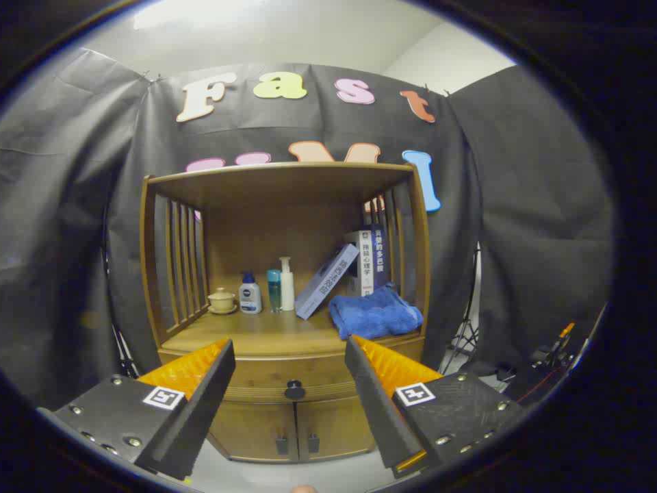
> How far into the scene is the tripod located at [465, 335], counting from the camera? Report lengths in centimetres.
105.3cm.
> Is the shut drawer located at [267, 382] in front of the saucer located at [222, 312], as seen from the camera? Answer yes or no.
Yes.
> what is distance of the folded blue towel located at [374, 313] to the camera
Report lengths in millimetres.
Approximately 420mm.
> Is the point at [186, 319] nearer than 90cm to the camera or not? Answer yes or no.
Yes.
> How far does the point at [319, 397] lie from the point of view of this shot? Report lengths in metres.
Maybe 0.341m.
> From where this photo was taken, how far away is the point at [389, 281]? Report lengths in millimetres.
The point at [389, 281] sits about 567mm away.
